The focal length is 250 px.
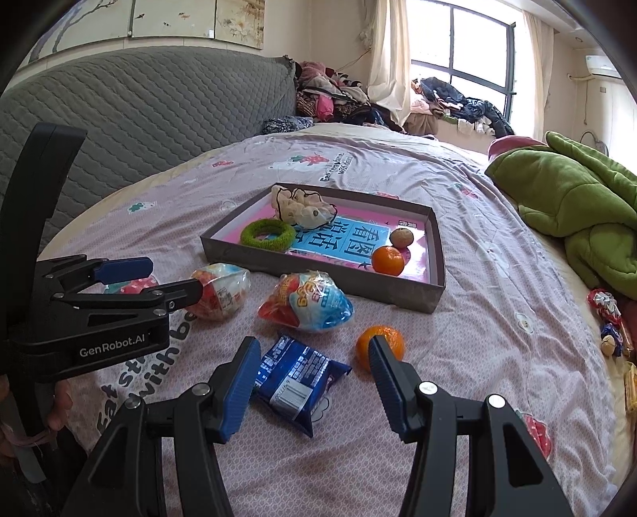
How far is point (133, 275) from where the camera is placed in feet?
0.551

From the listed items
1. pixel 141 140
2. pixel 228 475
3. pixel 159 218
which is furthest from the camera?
pixel 141 140

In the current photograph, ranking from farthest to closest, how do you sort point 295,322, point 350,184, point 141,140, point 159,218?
1. point 141,140
2. point 350,184
3. point 159,218
4. point 295,322

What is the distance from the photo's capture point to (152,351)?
0.096 meters

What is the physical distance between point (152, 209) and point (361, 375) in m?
0.518

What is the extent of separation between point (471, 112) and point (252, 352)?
10.401 feet

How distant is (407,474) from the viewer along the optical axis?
4.84 inches

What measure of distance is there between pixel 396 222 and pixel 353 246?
115 mm

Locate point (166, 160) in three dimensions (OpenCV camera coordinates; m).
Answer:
(-0.570, -0.448, 0.725)

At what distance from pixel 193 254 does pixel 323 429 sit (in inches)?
11.12

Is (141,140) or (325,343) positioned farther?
(141,140)

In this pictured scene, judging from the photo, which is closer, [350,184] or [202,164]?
[350,184]

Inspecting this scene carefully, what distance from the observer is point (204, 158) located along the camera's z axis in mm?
732

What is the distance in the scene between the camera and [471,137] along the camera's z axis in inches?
79.51

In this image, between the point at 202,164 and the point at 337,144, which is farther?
the point at 337,144

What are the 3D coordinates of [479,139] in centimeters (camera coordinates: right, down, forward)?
(186.4, -158.4, 199.1)

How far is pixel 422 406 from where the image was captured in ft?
0.235

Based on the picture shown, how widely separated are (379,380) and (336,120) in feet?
6.660

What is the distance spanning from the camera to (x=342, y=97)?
1.634 meters

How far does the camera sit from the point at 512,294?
0.258m

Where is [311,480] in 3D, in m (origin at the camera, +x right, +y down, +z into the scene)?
(-0.003, 0.139, 0.126)

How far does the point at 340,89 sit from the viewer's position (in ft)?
5.632

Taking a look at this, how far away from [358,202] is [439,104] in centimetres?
276.7
